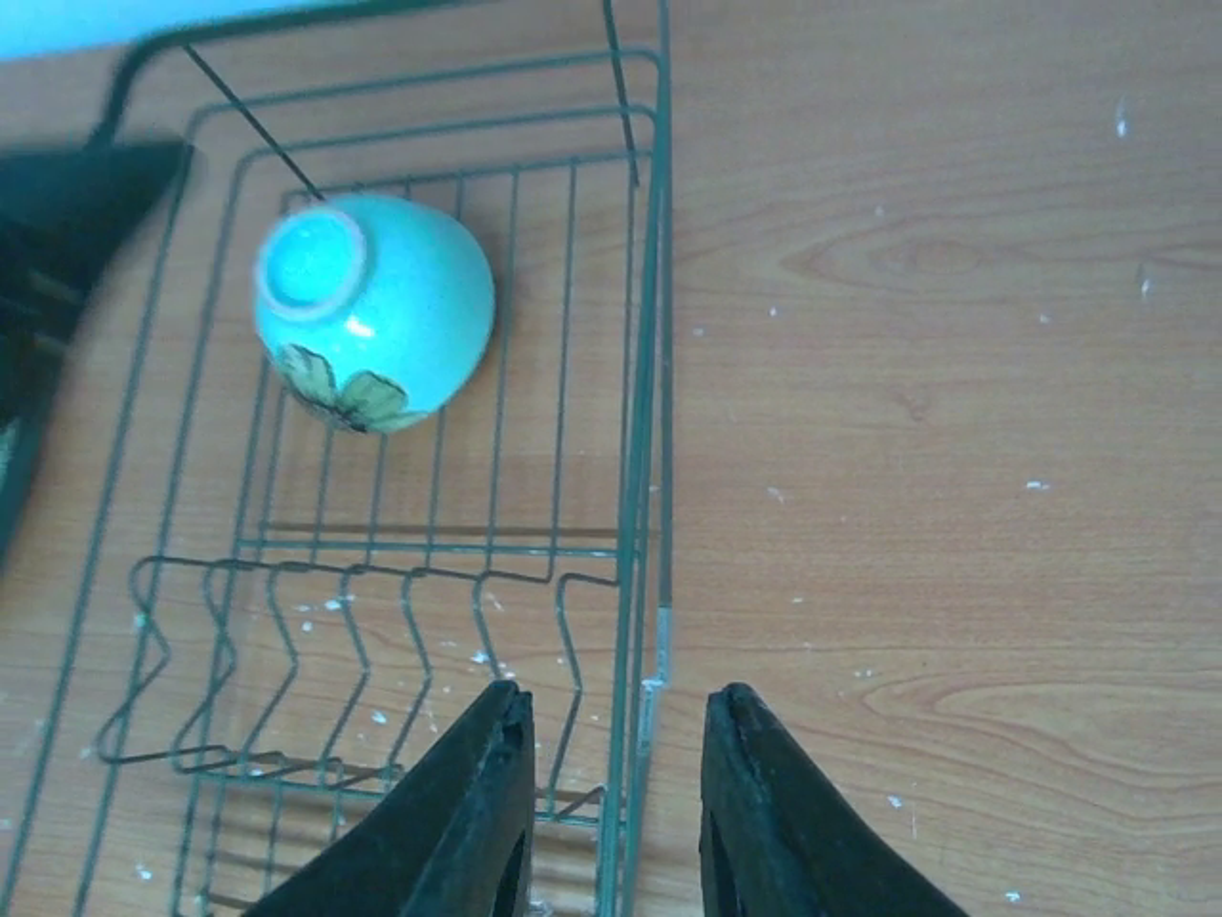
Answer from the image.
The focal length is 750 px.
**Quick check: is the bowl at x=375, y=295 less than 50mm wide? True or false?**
False

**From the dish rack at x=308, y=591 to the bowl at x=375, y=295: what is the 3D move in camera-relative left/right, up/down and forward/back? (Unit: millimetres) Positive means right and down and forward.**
(+51, -134, -56)

